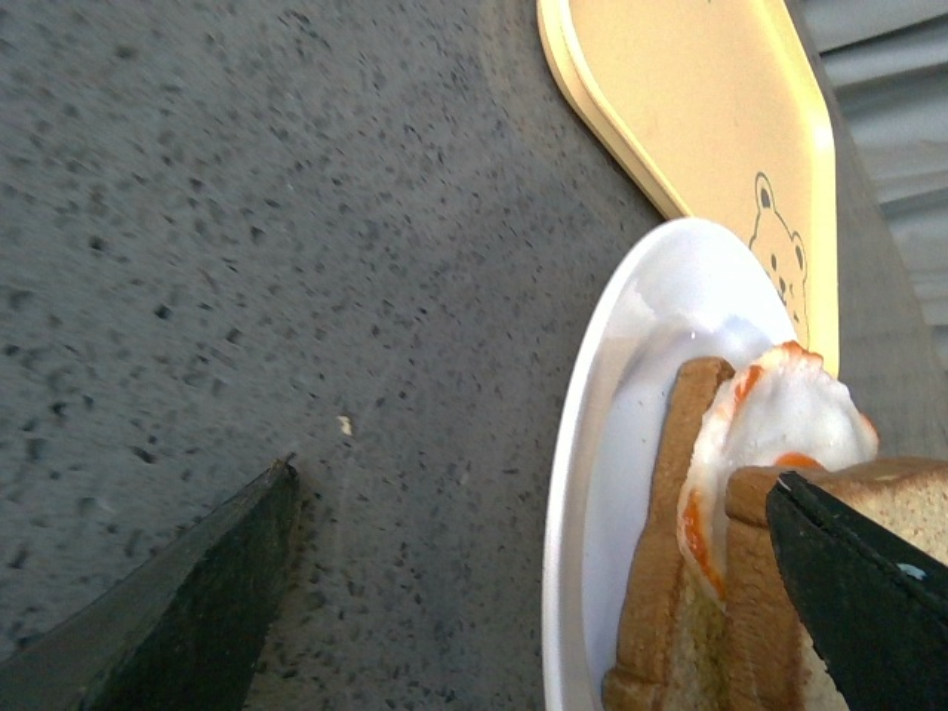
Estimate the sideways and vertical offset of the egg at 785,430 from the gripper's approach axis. You'd move 0.091 m to the right and 0.043 m down.
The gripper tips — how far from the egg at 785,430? Around 0.124 m, I'd say.
